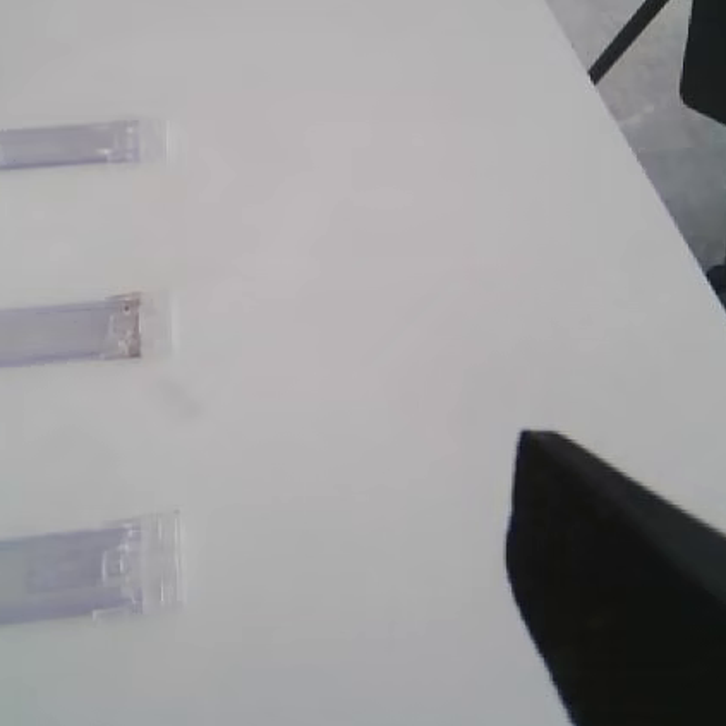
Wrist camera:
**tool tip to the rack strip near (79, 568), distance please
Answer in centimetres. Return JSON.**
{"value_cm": 24.2}

